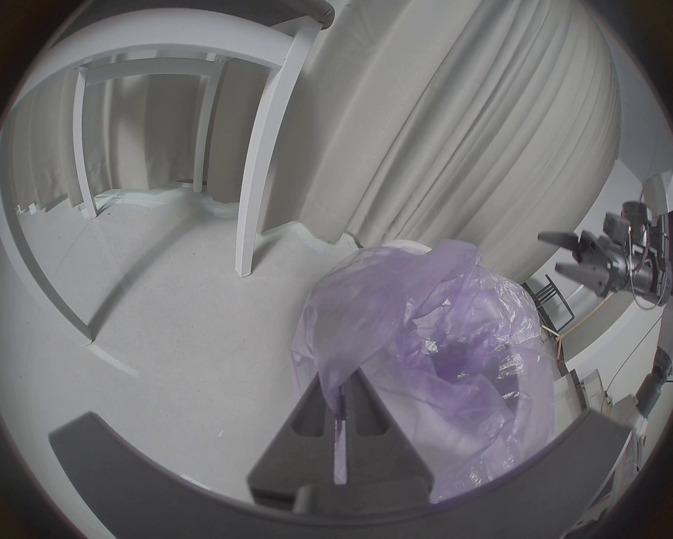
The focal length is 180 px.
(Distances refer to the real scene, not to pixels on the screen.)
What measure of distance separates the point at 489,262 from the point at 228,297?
1398 millimetres

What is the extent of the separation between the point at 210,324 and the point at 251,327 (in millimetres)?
73

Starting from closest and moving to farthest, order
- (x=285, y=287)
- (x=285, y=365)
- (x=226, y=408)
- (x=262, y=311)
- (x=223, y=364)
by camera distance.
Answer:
1. (x=226, y=408)
2. (x=223, y=364)
3. (x=285, y=365)
4. (x=262, y=311)
5. (x=285, y=287)

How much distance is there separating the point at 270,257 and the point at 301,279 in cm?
9.4

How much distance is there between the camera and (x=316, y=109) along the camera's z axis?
29.0 centimetres

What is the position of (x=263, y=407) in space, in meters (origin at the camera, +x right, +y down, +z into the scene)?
(-0.110, 0.205, 0.219)

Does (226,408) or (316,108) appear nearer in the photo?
(226,408)

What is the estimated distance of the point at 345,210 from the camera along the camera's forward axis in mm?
471

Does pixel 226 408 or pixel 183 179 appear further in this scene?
pixel 183 179

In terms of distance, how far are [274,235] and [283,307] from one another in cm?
22.4

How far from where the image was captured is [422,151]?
380mm

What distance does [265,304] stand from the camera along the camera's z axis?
343 millimetres

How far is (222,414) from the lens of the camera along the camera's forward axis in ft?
0.612

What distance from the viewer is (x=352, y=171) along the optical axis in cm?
40.9

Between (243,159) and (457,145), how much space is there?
54.4 centimetres

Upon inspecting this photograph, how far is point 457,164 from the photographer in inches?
15.94

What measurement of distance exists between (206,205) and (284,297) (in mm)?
379

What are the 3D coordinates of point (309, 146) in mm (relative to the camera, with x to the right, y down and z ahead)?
(-62, -278, 359)

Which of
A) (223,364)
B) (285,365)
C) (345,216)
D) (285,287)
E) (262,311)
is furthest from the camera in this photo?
(345,216)

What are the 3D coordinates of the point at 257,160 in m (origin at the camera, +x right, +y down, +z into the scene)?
(-0.104, -0.144, 0.205)

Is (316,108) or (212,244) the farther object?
(212,244)

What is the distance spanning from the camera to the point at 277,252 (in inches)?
17.66

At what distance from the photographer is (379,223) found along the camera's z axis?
1.730 feet
